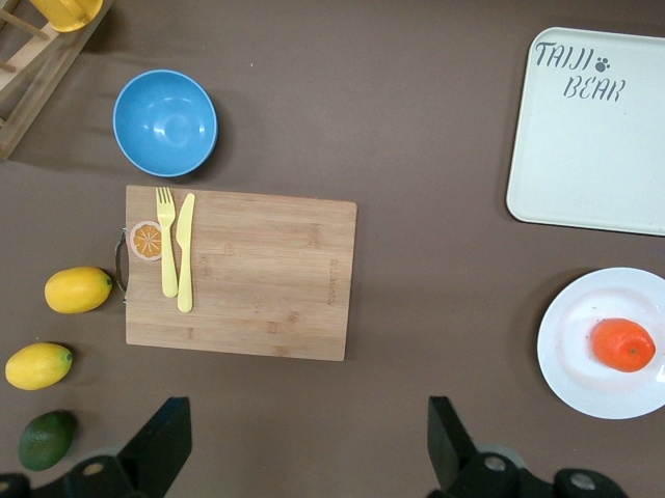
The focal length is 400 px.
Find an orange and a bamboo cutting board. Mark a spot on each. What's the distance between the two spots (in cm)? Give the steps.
Orange: pixel (621, 344), depth: about 55.5 cm
Bamboo cutting board: pixel (273, 254), depth: about 58.0 cm
Gap in the image plane: about 50.3 cm
Depth gap = 58.0 - 55.5 = 2.5 cm
Total distance = sqrt(gap in the image plane^2 + depth gap^2) = sqrt(50.3^2 + 2.5^2) = 50.4 cm
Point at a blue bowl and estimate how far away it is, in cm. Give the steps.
Pixel: (164, 118)
Edges: (165, 70), (165, 176)
Size in the image = 176 - 70 = 106 px
Physical size: about 13.6 cm
Depth = focal length * physical size / size in the image = 400 * 13.6 / 106 = 51.3 cm
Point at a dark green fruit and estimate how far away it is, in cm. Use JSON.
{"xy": [47, 438], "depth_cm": 58.0}
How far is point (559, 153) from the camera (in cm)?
57.1
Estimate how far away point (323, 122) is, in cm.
56.8
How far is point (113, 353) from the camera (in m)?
0.613
